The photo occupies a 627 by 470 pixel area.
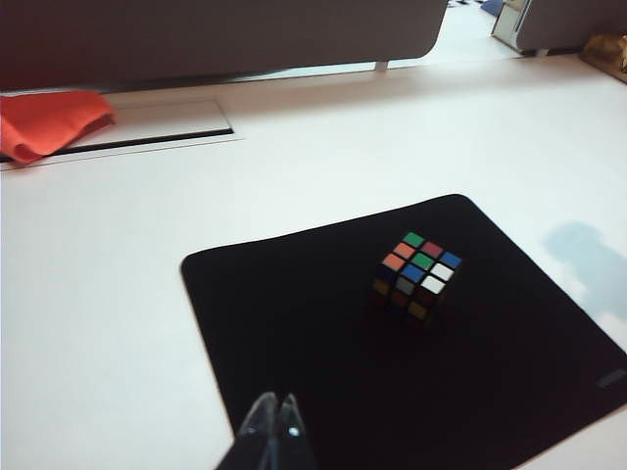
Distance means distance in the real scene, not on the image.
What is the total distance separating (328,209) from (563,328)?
27.5cm

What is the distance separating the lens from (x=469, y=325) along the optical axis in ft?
1.404

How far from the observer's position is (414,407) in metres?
0.363

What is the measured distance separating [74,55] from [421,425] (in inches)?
23.81

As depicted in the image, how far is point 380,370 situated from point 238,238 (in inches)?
7.98

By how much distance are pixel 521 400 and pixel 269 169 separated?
0.377 m

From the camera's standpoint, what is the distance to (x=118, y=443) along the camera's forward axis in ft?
1.048

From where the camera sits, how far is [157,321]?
1.288 feet

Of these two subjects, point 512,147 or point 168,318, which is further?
point 512,147

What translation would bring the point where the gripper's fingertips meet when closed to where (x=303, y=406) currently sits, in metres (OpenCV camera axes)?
(-0.006, 0.097, 0.258)

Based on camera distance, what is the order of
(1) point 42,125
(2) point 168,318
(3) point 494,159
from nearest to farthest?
(2) point 168,318
(1) point 42,125
(3) point 494,159

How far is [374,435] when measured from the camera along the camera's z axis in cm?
34.3

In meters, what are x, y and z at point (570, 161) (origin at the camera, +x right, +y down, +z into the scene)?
(0.376, -0.114, 0.676)

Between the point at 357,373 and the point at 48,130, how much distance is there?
18.28 inches

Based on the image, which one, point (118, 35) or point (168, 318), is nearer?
point (168, 318)

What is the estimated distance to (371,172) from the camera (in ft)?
1.939

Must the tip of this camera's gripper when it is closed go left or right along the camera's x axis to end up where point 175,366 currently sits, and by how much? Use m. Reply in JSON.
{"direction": "left", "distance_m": 0.110}

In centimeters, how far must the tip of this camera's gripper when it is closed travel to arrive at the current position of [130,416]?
29.0

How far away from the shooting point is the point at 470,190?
0.590m

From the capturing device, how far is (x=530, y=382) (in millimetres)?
392

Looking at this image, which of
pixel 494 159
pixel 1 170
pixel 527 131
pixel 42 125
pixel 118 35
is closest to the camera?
pixel 1 170

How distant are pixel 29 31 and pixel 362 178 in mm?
448

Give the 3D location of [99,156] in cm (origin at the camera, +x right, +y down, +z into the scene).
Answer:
(-27.0, -9.7, 54.3)

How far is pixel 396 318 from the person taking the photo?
423mm

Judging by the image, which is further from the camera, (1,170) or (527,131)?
(527,131)

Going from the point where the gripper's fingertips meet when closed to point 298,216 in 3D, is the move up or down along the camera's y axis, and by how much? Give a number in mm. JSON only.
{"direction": "up", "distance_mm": 60}

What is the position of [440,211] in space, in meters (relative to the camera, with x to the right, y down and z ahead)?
(0.146, -0.031, 0.548)
